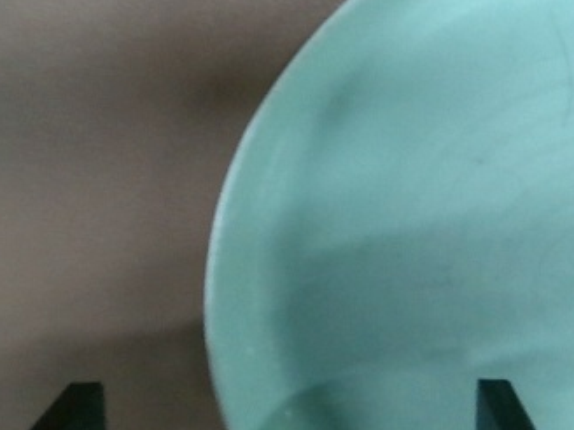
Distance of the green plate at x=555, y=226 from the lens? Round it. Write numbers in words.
six inches
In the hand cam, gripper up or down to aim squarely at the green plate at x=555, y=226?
up
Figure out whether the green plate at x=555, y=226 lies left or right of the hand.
right
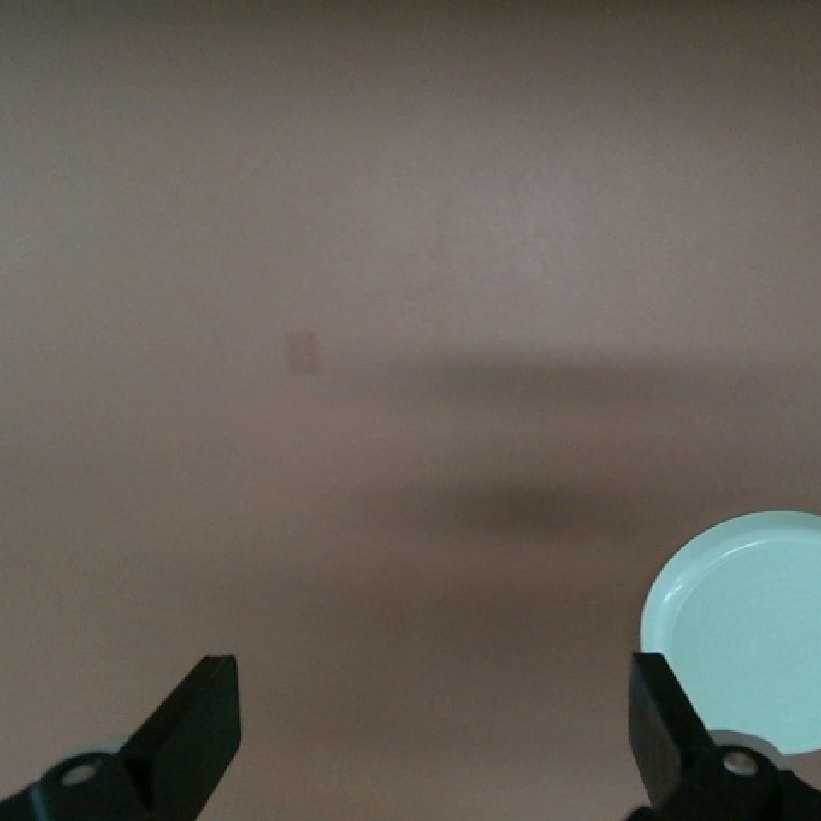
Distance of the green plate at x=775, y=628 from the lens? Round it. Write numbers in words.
seventeen inches
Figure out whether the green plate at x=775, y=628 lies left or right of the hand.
right
